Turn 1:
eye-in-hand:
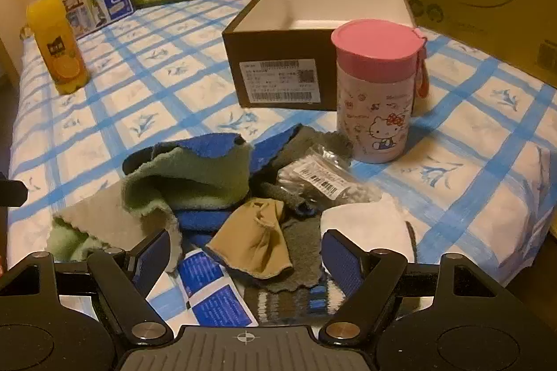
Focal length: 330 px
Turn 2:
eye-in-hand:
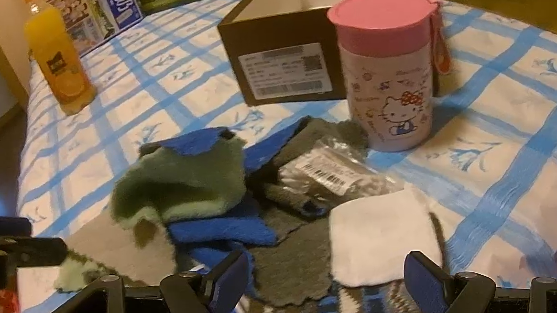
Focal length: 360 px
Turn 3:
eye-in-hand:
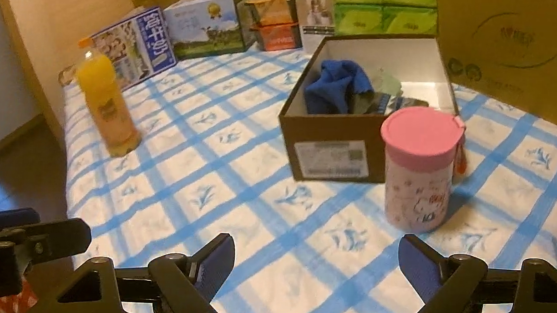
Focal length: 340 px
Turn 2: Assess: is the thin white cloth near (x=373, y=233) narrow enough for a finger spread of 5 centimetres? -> No.
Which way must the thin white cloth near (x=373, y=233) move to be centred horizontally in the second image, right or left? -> Left.
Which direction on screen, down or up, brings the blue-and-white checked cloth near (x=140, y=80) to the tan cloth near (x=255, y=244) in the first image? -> Down.
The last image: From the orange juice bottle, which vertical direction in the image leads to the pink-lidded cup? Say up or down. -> Down.
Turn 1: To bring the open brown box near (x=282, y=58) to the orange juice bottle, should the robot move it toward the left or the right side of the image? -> Left.
